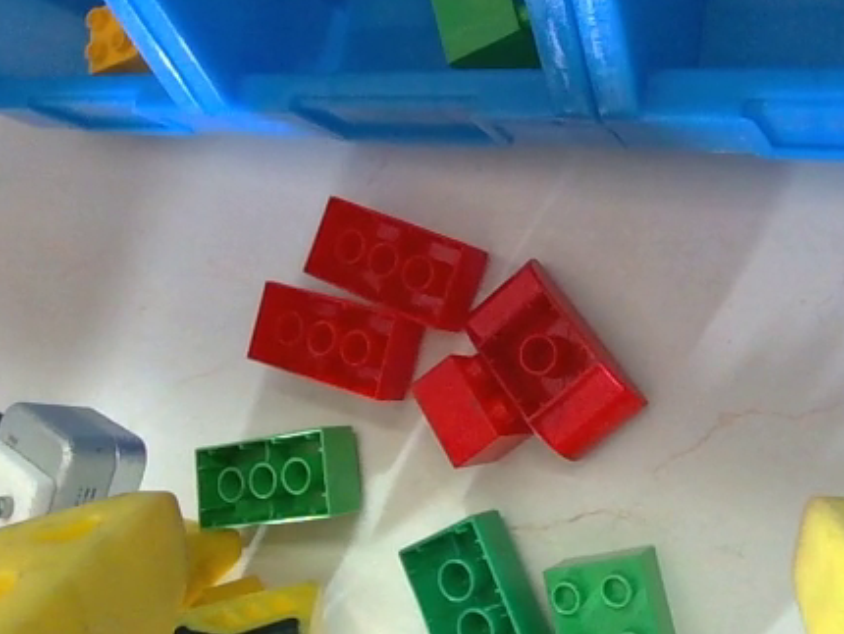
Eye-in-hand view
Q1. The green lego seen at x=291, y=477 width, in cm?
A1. approx. 3.1 centimeters

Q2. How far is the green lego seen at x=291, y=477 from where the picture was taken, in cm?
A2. approx. 28.7 centimeters

